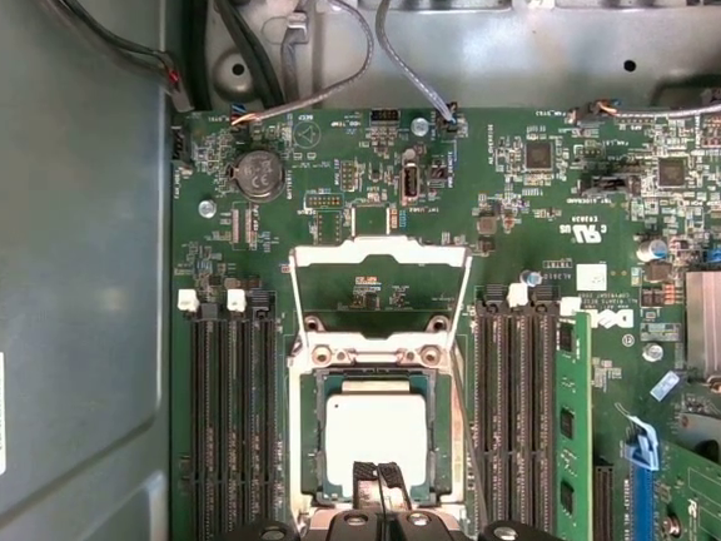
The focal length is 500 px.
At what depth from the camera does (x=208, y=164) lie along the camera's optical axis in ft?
0.722

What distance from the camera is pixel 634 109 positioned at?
220 millimetres

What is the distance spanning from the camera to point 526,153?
8.64 inches

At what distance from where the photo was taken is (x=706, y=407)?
0.708ft

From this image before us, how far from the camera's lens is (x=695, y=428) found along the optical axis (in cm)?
18.6

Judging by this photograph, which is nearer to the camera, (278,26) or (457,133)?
(457,133)

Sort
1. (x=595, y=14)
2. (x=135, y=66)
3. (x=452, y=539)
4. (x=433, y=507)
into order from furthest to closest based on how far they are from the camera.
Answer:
(x=595, y=14), (x=433, y=507), (x=135, y=66), (x=452, y=539)

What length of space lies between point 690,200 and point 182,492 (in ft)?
0.848

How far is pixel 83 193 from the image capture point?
0.154 m

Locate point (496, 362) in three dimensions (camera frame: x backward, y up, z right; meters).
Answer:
(-0.214, -0.040, 0.059)

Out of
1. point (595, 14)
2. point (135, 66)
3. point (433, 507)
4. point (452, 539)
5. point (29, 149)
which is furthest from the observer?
point (595, 14)

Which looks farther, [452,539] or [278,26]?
[278,26]

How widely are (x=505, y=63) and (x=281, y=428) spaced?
19.8cm

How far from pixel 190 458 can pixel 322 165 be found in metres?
0.141

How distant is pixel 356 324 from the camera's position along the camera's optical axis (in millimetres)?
218

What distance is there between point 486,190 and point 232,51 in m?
0.139

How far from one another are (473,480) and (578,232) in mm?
117

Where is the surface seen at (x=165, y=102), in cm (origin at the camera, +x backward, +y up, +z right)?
(-21.5, 7.4, -8.5)

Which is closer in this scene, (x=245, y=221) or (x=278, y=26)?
(x=245, y=221)

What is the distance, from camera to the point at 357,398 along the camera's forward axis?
20.8 cm

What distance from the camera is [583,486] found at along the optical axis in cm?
18.6

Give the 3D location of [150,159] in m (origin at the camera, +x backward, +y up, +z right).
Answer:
(-0.205, 0.046, -0.088)

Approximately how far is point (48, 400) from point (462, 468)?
162mm
